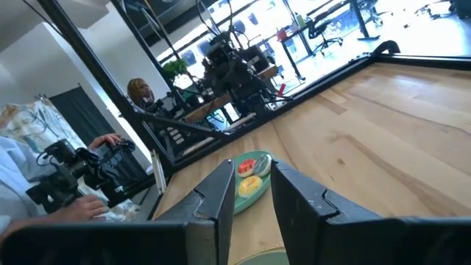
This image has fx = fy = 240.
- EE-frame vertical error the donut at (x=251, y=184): Down 19.2 centimetres
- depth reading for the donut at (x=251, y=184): 44.8 centimetres
